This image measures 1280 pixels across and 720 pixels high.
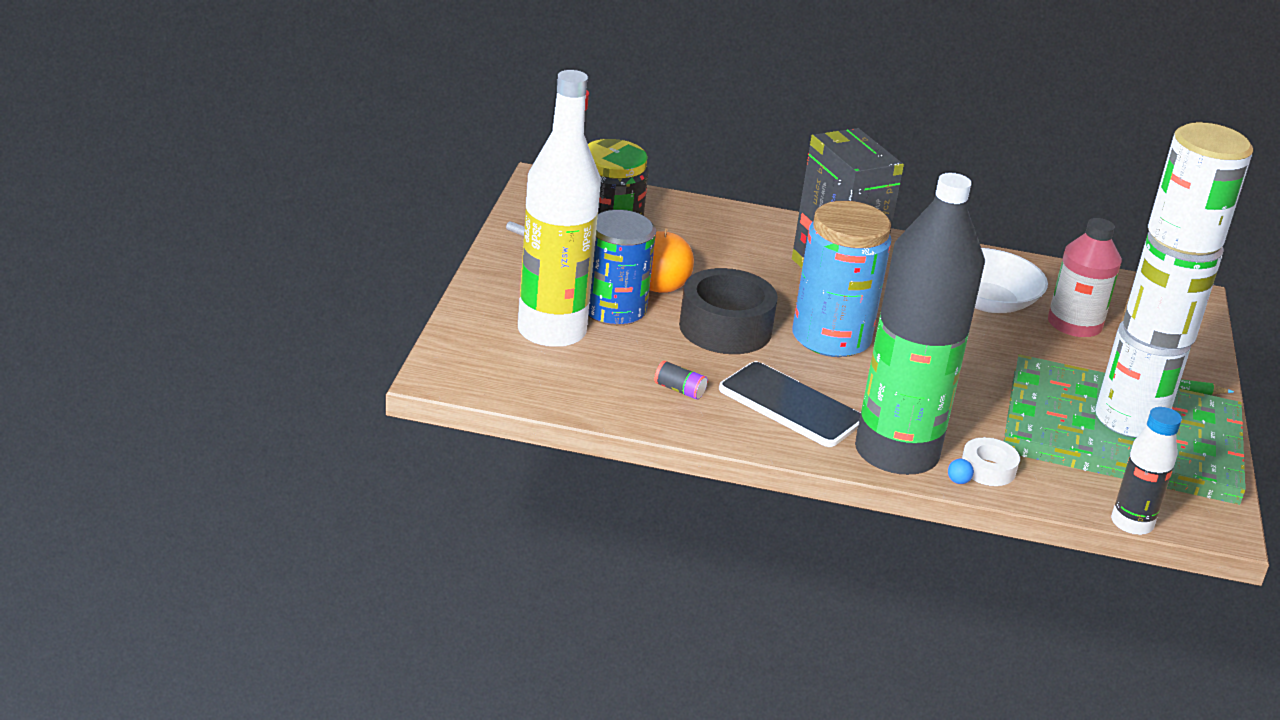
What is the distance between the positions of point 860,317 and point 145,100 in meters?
2.246

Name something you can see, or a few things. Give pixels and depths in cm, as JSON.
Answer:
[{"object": "jar", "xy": [842, 278], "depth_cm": 192.7}, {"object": "can", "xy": [1169, 296], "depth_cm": 177.9}]

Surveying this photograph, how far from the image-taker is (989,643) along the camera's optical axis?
8.438 ft

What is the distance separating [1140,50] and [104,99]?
2.492m

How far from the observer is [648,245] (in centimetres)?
195.5

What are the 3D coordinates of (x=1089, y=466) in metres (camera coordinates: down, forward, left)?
(0.109, 1.849, -0.461)

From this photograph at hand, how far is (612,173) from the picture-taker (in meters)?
2.112

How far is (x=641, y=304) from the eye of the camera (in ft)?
6.548

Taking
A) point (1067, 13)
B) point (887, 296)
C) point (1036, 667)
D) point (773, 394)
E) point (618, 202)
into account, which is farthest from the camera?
point (1067, 13)

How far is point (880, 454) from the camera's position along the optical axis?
1812 mm

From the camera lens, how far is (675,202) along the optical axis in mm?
2255

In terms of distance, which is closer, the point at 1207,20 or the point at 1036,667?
the point at 1036,667

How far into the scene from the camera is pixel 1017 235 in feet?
11.861

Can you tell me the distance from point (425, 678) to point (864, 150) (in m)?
0.927

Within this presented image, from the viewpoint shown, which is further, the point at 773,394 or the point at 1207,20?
the point at 1207,20

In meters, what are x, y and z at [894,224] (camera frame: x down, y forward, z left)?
(-0.271, 3.604, -0.509)

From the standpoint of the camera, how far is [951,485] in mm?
1809

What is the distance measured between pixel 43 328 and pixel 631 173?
1.339 meters
